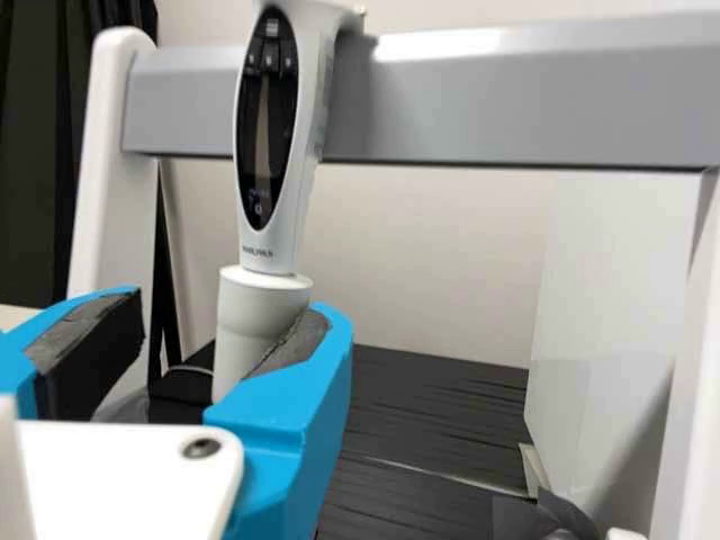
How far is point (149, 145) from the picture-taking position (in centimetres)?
23.8

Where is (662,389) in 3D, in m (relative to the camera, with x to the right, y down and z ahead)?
(0.151, 0.060, 0.249)

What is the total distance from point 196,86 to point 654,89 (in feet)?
0.605

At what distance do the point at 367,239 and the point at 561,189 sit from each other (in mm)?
538

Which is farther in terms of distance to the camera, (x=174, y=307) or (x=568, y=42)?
(x=174, y=307)

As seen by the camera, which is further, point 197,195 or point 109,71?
point 197,195

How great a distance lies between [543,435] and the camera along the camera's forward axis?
43.9 centimetres

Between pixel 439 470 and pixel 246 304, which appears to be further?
pixel 439 470

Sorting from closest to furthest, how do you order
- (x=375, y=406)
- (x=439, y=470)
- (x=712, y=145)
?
(x=712, y=145) → (x=439, y=470) → (x=375, y=406)

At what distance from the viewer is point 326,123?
0.653 ft

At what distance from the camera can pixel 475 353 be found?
2.975ft

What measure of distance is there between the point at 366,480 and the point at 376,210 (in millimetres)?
536

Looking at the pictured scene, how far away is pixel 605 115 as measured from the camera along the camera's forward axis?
16.5 centimetres

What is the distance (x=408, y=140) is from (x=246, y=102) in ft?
0.202

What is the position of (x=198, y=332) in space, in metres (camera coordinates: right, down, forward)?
(-0.400, 0.153, 1.222)

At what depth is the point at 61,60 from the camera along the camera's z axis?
879 mm

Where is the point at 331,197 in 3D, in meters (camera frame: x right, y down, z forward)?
(-0.055, -0.143, 0.947)

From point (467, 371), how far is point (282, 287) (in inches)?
22.84

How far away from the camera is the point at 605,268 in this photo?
1.051 feet

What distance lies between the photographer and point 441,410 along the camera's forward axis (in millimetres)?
608

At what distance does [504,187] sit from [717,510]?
2.363ft

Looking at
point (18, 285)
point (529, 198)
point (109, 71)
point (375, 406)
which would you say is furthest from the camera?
point (18, 285)

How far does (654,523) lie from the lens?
178 millimetres
